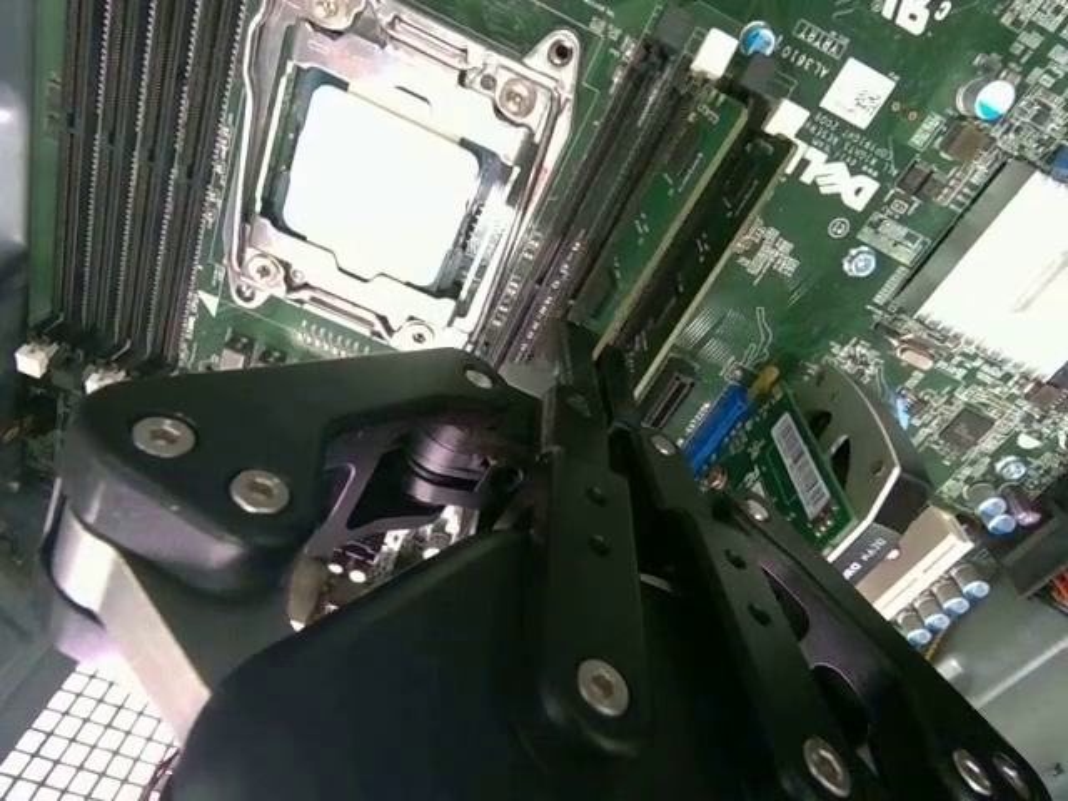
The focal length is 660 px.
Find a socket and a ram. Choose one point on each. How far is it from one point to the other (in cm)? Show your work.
Socket: pixel (376, 174), depth ≈ 16.4 cm
Ram: pixel (668, 227), depth ≈ 15.4 cm
Gap across the image ≈ 7.2 cm
Depth gap = 16.4 - 15.4 = 1.0 cm
Distance = √(gap across the image² + depth gap²) = √(7.2² + 1.0²) = 7.3 cm
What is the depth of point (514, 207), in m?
0.169
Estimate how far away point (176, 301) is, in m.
0.190
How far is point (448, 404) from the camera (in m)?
0.110
